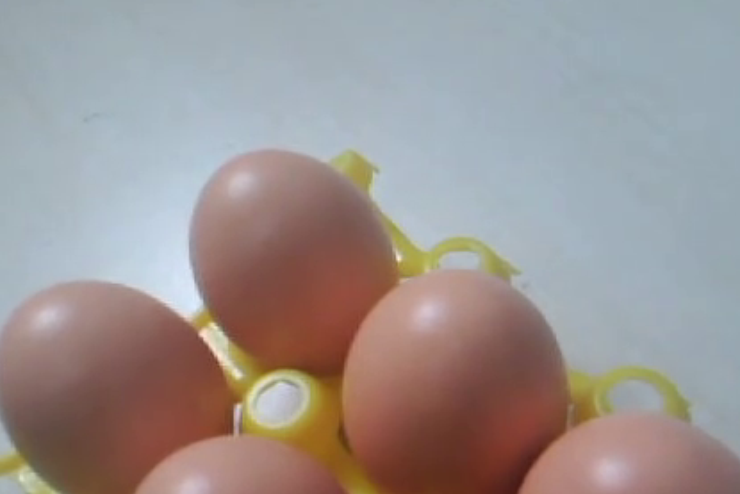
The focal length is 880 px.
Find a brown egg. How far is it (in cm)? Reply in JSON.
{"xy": [289, 243], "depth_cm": 16.9}
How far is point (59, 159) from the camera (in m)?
0.292
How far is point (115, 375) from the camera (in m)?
0.164
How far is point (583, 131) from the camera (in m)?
0.245
